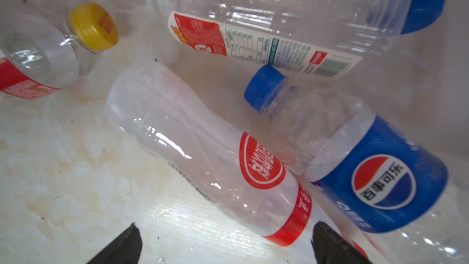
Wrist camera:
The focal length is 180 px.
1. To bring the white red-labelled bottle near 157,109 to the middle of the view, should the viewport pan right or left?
Left
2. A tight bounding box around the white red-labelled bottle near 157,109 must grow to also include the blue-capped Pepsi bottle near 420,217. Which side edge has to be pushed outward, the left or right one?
Right
